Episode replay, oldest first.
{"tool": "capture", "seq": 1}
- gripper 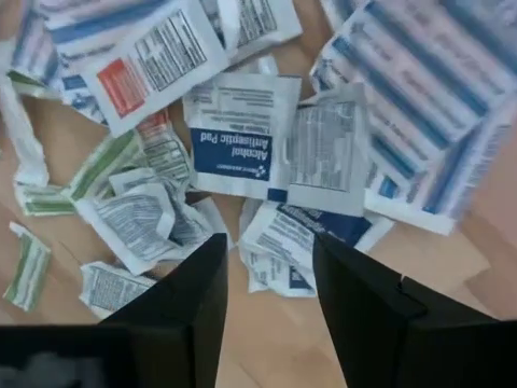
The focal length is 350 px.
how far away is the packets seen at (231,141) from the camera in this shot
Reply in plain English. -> I'd estimate 15.6 cm.
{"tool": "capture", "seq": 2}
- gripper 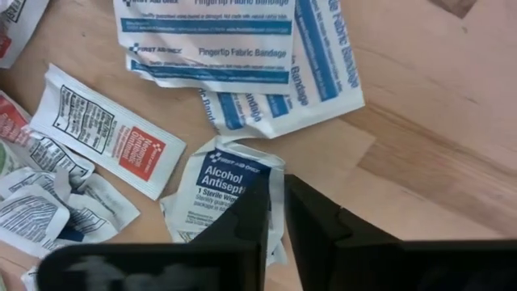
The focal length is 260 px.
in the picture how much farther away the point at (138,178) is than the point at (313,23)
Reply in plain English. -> It's 3.5 cm deeper.
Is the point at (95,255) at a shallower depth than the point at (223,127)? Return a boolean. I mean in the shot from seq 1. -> false
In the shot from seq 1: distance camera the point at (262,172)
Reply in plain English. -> 15.8 cm from the camera.
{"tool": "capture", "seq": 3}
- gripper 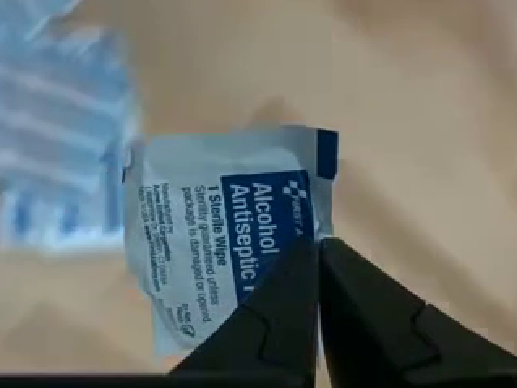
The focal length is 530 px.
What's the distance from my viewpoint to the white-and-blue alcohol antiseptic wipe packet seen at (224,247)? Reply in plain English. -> That's 11.8 cm.
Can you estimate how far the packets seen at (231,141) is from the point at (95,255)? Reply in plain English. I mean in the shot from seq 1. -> Roughly 10.7 cm in a straight line.
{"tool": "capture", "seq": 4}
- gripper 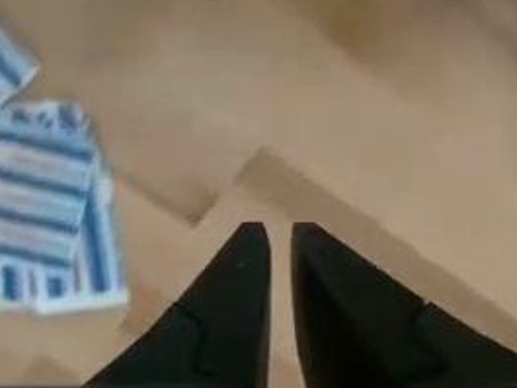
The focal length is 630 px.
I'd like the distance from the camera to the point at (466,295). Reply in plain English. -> Around 27.3 cm.
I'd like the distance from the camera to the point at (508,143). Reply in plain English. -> I'd estimate 24.6 cm.
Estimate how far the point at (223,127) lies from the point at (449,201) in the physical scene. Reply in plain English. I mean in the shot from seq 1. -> ~9.9 cm
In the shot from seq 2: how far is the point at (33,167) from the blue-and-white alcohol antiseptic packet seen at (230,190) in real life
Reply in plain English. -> It's about 9.3 cm.
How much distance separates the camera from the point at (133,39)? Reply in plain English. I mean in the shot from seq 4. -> 23.0 cm, roughly.
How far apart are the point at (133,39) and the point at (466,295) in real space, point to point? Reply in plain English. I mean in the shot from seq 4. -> Around 17.0 cm.
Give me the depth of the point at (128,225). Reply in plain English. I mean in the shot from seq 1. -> It's about 17.6 cm away.
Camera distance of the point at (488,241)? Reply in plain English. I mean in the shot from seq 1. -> Approximately 14.7 cm.
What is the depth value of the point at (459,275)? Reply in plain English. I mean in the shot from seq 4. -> It's 26.9 cm away.
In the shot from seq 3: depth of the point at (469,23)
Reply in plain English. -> Its depth is about 24.4 cm.
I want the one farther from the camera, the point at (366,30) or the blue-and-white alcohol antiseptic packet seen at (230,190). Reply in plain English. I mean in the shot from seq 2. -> Probably the blue-and-white alcohol antiseptic packet seen at (230,190).
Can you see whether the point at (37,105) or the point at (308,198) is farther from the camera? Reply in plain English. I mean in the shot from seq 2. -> That would be the point at (37,105).
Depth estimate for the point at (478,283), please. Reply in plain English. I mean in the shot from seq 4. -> It's about 27.1 cm away.
